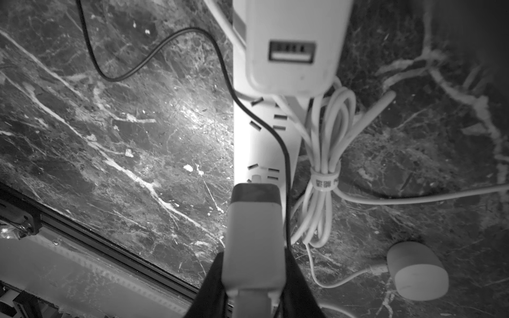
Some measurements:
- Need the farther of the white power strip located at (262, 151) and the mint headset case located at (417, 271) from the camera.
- The mint headset case.
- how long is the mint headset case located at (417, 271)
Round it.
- 2 inches.
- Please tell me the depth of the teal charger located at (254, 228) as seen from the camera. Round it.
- 3 inches.
